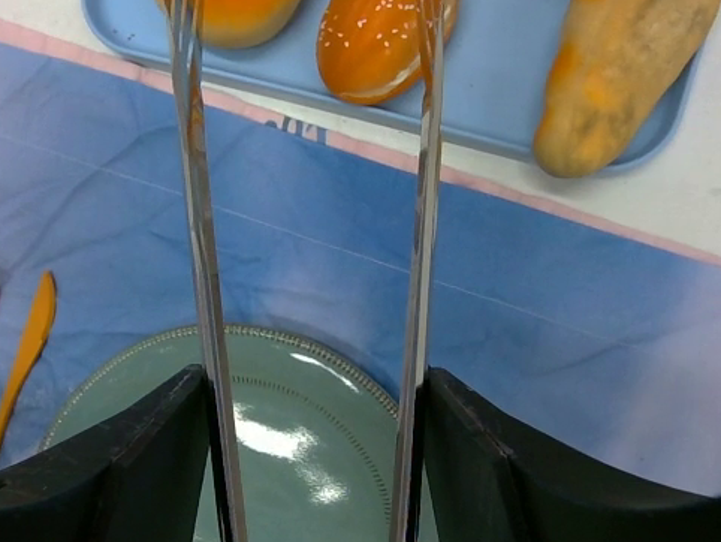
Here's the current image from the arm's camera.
what is distance of the plate near [289, 538] to the camera
Give it in centimetres. Reply in plain English.
Answer: The plate near [289, 538] is at a depth of 29.4 centimetres.
If I'm looking through this camera, how far away is the bun near [382, 26]? Give it in centimetres. Reply in plain English.
Answer: The z-distance from the camera to the bun near [382, 26] is 26.0 centimetres.
camera to pixel [383, 27] distance pls
Give it in centimetres. Reply in plain English.
Answer: The distance from the camera to pixel [383, 27] is 26.0 centimetres.
Camera distance of pixel [459, 419]? Give it in centimetres. Reply in plain English.
Answer: The z-distance from the camera to pixel [459, 419] is 10.5 centimetres.
What's the depth to pixel [228, 325]? Give it in centimetres. Reply in plain English.
Answer: From the look of it, pixel [228, 325] is 29.4 centimetres from the camera.
is pixel [439, 83] closer than 21 centimetres to the camera
Answer: No
what is distance of pixel [450, 339] to the camera
Give it in centimetres. Reply in plain English.
Answer: The depth of pixel [450, 339] is 29.7 centimetres.
